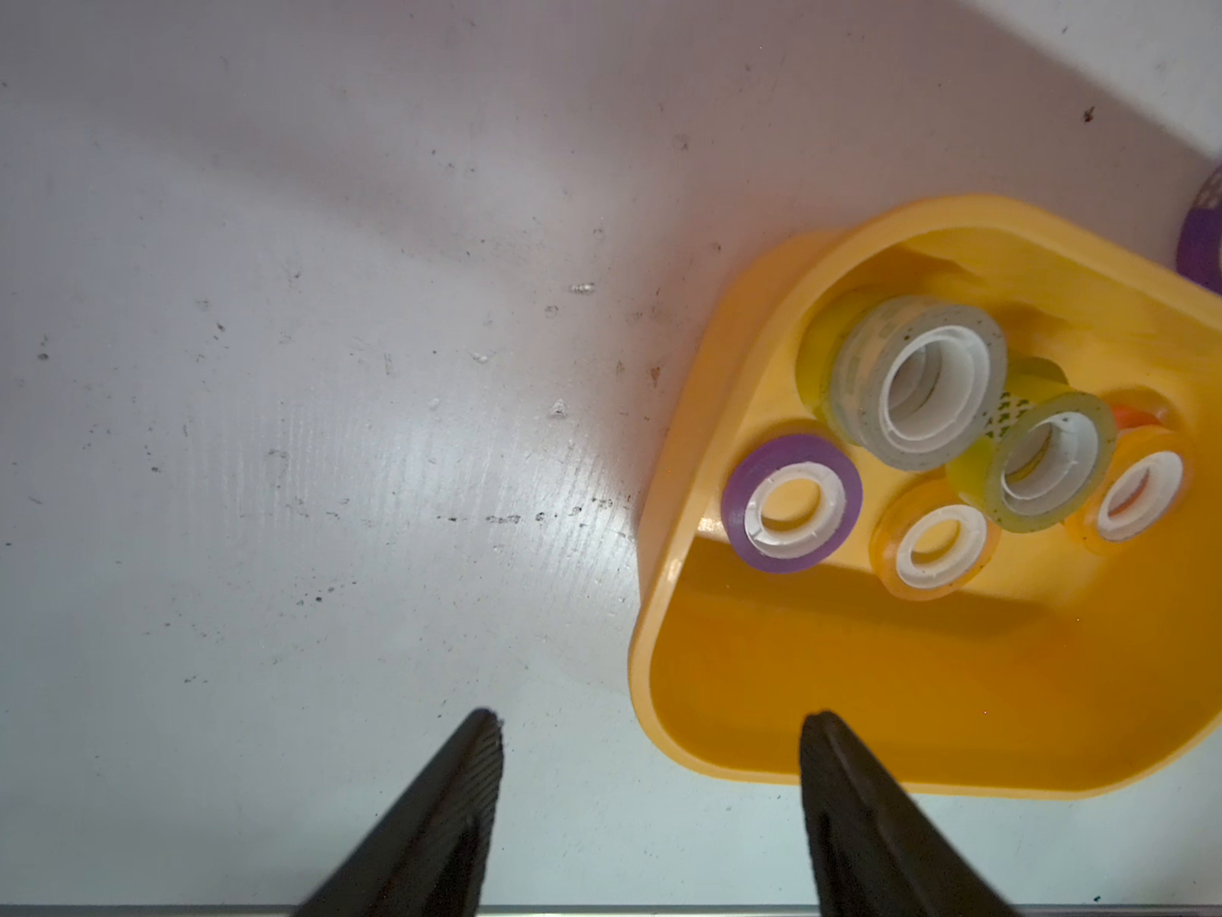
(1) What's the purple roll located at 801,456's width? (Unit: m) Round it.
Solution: About 0.05 m across.
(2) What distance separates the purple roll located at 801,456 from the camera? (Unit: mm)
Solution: I'd say 185 mm.
